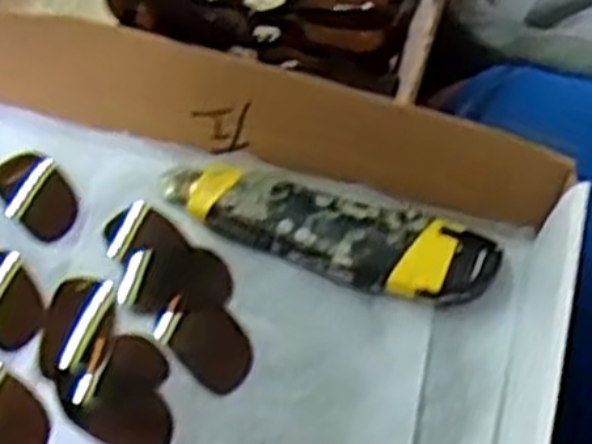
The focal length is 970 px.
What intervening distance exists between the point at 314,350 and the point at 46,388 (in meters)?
0.12

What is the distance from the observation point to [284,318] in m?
0.44

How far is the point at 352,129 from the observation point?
444mm

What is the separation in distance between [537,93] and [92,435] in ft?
1.02

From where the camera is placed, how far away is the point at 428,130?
0.43 meters

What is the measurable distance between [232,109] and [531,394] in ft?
0.62

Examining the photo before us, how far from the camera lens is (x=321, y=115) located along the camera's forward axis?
0.44 metres

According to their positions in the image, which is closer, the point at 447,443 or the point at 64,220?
the point at 447,443

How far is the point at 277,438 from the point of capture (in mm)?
413

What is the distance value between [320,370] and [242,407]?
0.124 feet

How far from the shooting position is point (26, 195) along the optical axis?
0.47m

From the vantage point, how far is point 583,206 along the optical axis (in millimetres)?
395

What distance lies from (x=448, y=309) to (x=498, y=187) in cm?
5.9

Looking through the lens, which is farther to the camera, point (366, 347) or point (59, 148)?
point (59, 148)

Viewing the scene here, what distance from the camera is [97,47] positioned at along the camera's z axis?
1.497 feet

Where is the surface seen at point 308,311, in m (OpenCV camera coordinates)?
(0.006, 0.040, 0.439)

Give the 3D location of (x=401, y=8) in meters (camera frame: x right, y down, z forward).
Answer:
(0.052, -0.105, 0.483)

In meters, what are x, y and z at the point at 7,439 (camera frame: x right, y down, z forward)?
(-0.127, 0.096, 0.423)

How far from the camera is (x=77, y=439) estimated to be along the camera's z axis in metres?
0.42

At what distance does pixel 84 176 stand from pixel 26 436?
12.8cm
